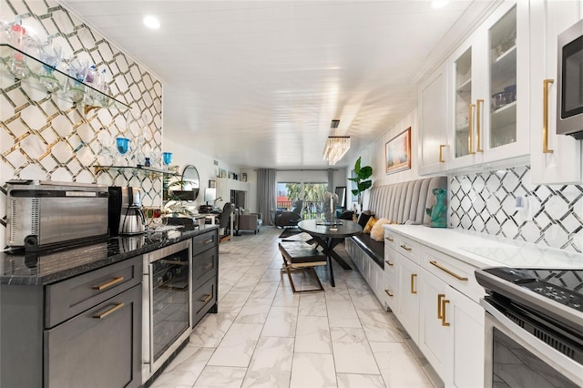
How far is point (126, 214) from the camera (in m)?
1.721
